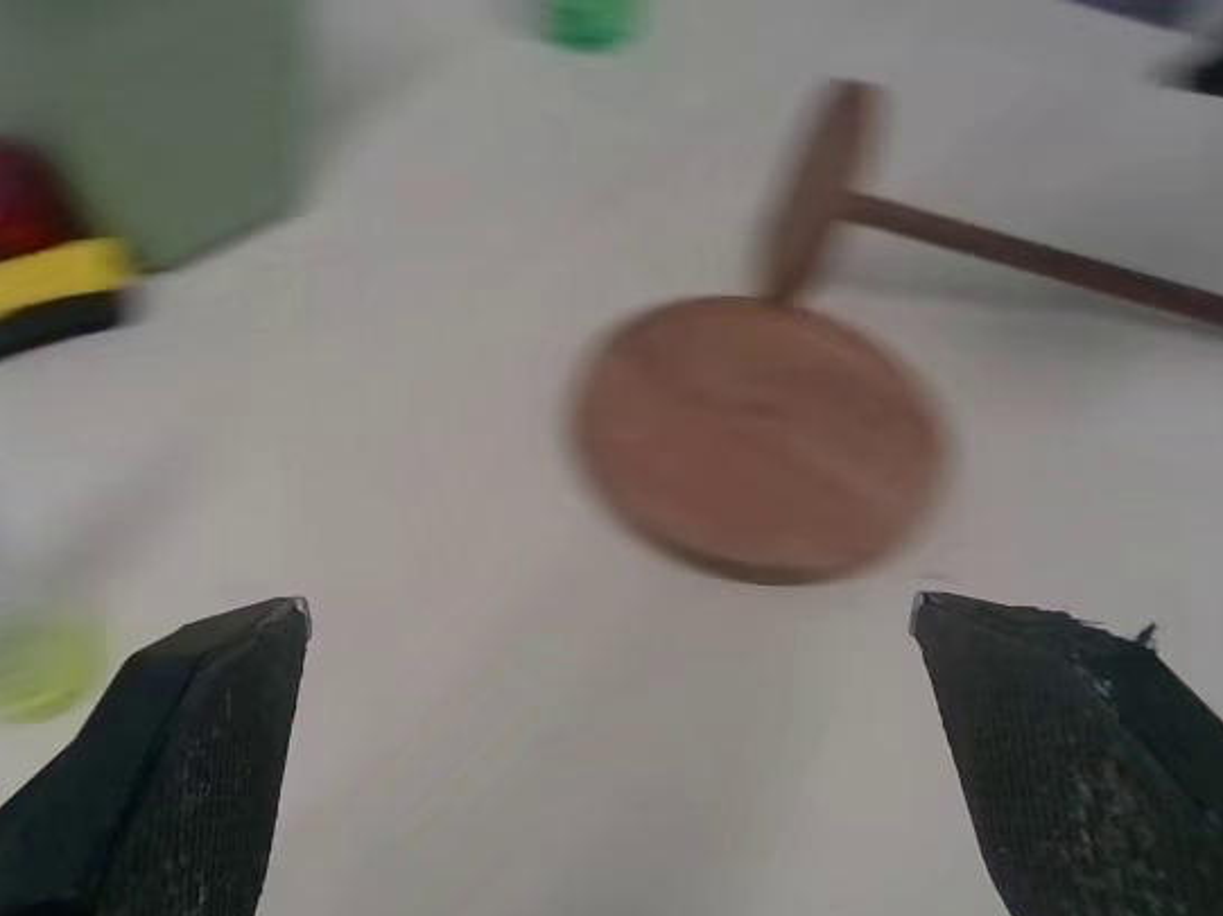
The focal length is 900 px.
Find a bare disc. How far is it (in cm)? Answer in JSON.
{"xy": [753, 435], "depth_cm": 32.4}
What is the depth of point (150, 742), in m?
0.067
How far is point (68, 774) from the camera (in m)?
0.065
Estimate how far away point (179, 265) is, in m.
0.389
